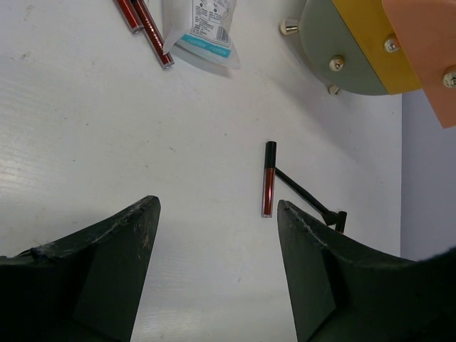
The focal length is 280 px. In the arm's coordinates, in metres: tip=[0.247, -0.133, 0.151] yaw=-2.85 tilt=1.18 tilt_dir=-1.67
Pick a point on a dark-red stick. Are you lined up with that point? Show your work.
Dark-red stick: at (268, 179)
Spot straight below the gripper: (117, 207)
Offset right in the image ≈ 0.196 m
Offset up in the image ≈ 0.041 m
Image right, in the arm's axes = (cos(yaw), sin(yaw)) = (cos(-2.85), sin(-2.85)) = (-0.958, -0.287)
Image up, in the arm's axes = (-sin(yaw), cos(yaw)) = (0.287, -0.958)
Move = offset right · image right + offset up · image up = 0.196 · (-0.958, -0.287) + 0.041 · (0.287, -0.958) = (-0.176, -0.096) m
New position = tip + move = (0.247, -0.133) + (-0.176, -0.096) = (0.071, -0.229) m
Length of the move = √((-0.176)² + (-0.096)²) = 0.200 m
Lined up (within 0.02 m)? 0.200 ≥ 0.02, so no
